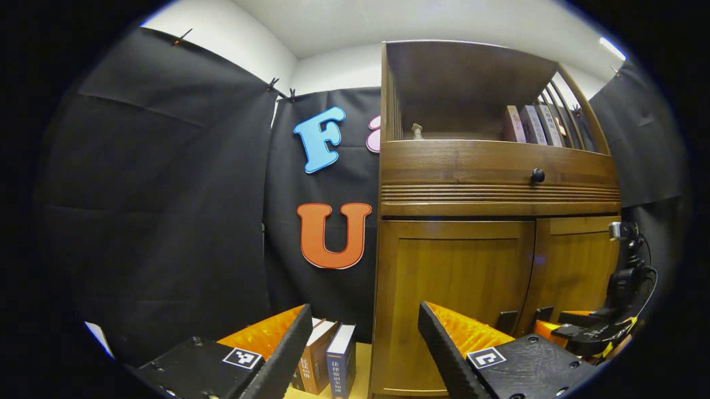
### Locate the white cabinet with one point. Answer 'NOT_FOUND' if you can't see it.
NOT_FOUND

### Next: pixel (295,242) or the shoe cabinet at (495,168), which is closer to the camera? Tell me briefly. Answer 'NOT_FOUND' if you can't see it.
the shoe cabinet at (495,168)

